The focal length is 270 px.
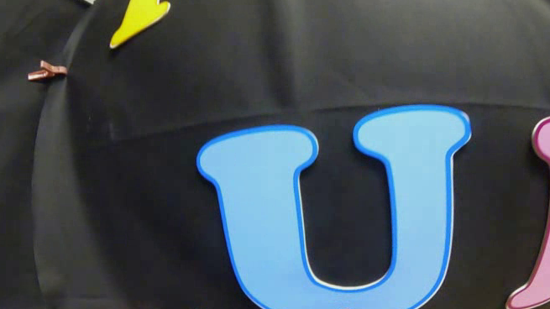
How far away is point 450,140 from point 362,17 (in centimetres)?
19.9

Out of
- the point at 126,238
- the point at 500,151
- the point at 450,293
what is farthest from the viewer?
the point at 126,238

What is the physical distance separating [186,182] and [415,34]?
1.252 ft

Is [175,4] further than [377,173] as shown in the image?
Yes

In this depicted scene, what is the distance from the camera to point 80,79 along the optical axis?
0.520 metres

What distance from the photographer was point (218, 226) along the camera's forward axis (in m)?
0.357

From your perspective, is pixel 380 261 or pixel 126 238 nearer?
pixel 380 261

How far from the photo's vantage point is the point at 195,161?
1.214 feet

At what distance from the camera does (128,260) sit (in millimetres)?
447

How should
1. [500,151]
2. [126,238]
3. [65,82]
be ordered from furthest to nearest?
1. [65,82]
2. [126,238]
3. [500,151]

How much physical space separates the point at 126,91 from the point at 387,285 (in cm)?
55.2

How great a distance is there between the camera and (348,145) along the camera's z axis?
0.292 metres

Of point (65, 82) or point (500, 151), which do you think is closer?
point (500, 151)

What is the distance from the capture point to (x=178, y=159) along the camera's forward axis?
383 millimetres

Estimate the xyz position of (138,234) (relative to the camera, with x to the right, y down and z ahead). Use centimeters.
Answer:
(-25.5, 16.0, 43.1)

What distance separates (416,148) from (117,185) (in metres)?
0.493

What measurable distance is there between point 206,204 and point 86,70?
510 millimetres

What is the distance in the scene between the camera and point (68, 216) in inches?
18.08

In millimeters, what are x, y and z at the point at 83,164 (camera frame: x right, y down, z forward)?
(-421, 9, 486)

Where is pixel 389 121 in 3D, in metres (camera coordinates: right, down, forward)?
(0.122, -0.044, 0.272)

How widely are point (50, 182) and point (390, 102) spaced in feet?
2.233

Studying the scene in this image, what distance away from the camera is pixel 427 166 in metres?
0.254

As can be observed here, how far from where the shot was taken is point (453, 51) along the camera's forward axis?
0.794ft
